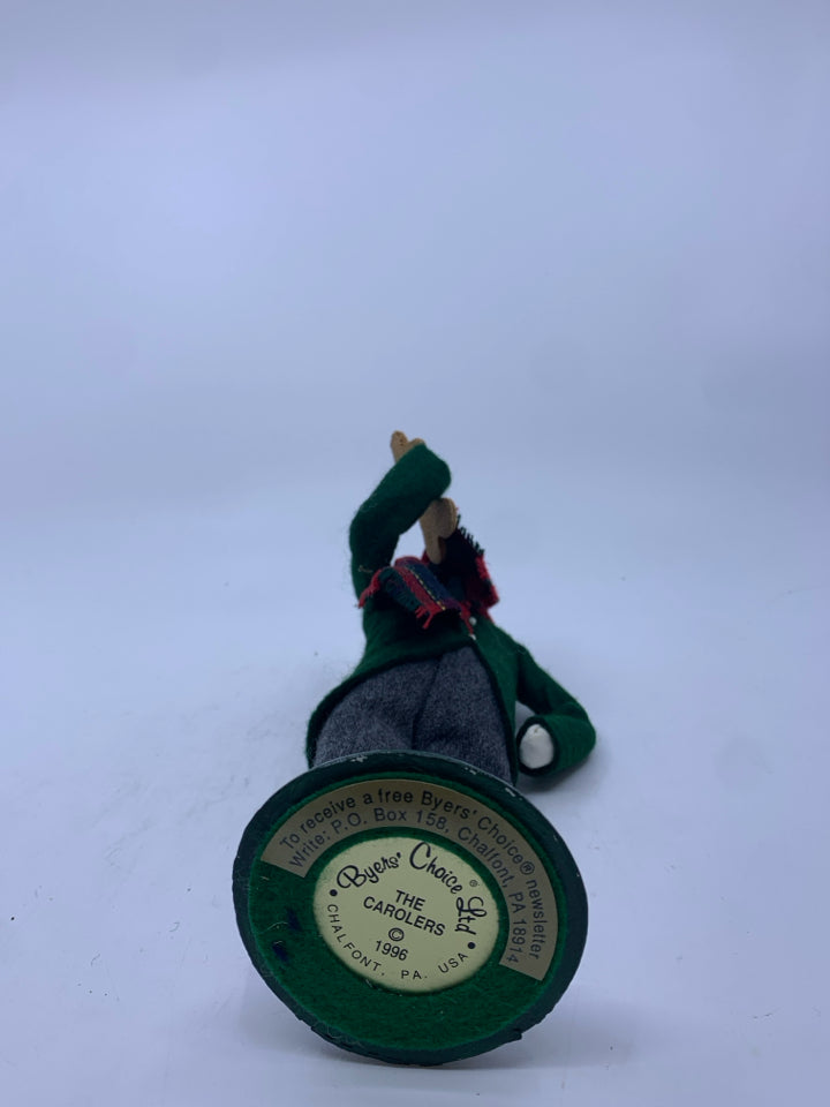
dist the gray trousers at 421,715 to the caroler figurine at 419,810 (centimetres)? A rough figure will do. 14 centimetres
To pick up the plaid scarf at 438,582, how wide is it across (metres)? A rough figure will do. 0.03 metres
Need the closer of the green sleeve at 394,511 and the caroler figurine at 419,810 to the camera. The caroler figurine
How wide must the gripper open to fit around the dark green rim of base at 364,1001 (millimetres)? 97 millimetres
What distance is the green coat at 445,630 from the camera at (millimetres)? 627 millimetres
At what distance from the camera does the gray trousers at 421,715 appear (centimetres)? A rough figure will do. 59 centimetres
